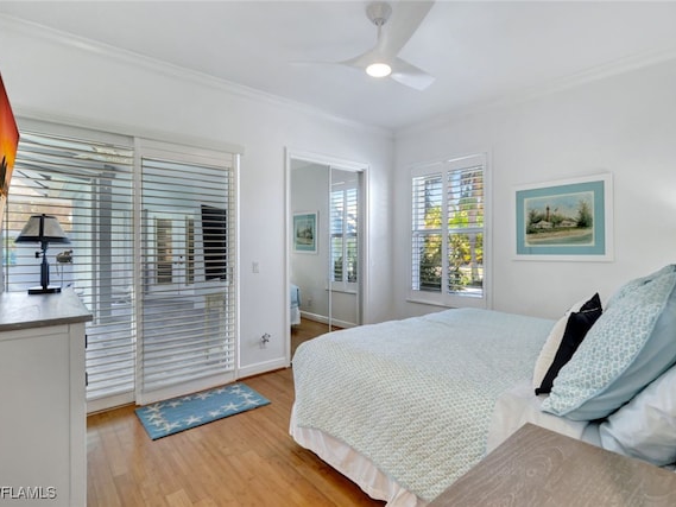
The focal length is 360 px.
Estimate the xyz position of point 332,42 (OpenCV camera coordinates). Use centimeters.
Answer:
(-4, -153, 263)

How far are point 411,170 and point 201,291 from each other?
283cm

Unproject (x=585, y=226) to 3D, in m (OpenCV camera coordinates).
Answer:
(2.14, -0.24, 3.05)

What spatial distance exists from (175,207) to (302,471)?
2283mm

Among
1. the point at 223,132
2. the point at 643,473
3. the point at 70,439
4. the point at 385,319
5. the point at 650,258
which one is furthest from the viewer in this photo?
the point at 385,319

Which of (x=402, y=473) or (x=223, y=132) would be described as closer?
(x=402, y=473)

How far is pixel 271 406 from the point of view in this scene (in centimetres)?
292

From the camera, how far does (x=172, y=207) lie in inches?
123

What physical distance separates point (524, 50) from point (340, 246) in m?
2.61

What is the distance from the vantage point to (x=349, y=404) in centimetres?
185

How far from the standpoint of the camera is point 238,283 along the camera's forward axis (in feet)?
11.4

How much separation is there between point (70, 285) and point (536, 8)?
3679 millimetres

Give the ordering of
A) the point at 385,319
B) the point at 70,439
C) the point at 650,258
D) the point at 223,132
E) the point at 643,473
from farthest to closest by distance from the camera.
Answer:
1. the point at 385,319
2. the point at 223,132
3. the point at 650,258
4. the point at 70,439
5. the point at 643,473

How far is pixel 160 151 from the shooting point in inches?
122

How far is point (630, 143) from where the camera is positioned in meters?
2.81

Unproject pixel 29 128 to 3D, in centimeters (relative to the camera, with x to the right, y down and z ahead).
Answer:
(-210, -85, 258)

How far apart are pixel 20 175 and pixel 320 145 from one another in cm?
255

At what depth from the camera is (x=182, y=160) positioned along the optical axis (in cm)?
319

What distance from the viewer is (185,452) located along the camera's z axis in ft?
7.50

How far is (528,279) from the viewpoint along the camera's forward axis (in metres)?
3.45

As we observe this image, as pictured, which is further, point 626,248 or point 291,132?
point 291,132

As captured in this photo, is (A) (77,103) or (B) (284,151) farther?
(B) (284,151)

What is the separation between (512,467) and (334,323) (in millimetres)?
3517
